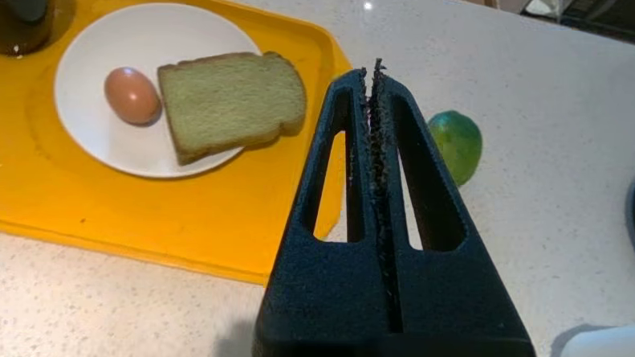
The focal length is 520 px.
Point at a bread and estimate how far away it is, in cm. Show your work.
Location: (234, 100)
Opposite edges: (167, 117), (301, 81)
Span in pixels = √((301 − 167)² + (117 − 81)²) = 139 px
True span ≈ 13.2 cm
Depth = focal length × true span / span in pixels = 520 × 13.2 / 139 = 49.4 cm
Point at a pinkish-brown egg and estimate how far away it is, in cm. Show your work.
Location: (131, 92)
Opposite edges: (109, 73), (154, 119)
Span in pixels = √((154 − 109)² + (119 − 73)²) = 64 px
True span ≈ 5.7 cm
Depth = focal length × true span / span in pixels = 520 × 5.7 / 64 = 46.3 cm
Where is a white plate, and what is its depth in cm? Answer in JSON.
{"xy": [148, 36], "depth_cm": 53.2}
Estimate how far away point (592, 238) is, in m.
0.552
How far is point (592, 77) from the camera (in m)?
0.682
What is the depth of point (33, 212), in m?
0.429
